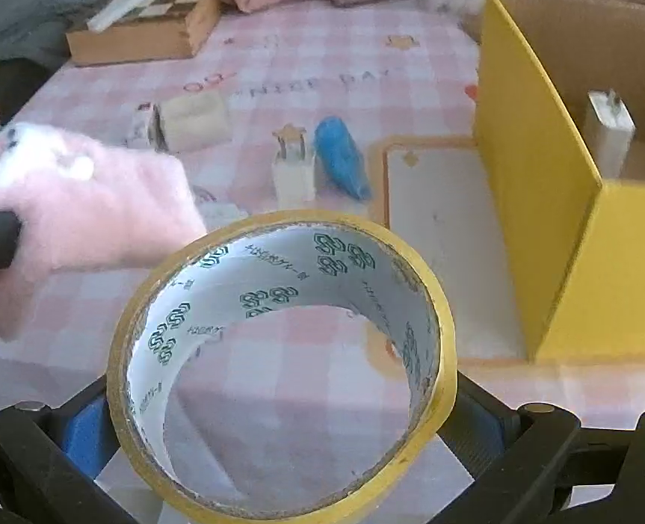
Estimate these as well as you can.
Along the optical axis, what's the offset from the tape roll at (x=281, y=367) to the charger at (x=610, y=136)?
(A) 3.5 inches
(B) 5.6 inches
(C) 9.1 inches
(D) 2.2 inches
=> D
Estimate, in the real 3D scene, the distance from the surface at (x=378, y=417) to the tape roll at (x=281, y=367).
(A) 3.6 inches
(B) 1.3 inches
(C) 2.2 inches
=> C
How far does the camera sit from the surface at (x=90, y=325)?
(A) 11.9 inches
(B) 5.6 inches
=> A
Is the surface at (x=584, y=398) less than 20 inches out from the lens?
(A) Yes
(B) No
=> A
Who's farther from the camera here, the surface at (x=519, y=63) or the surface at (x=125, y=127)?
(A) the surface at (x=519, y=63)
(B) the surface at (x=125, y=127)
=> B
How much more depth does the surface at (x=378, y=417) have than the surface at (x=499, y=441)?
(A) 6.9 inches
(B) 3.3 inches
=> A
